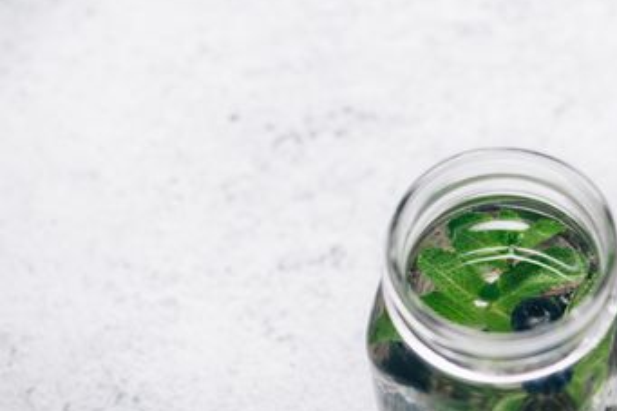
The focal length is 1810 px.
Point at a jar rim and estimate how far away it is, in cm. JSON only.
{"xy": [498, 185], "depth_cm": 57.6}
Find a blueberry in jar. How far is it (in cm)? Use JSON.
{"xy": [549, 382], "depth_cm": 54.7}
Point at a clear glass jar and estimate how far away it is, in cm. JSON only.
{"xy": [498, 373], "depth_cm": 53.7}
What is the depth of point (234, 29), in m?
0.74
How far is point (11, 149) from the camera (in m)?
0.72
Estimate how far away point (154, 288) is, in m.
0.69
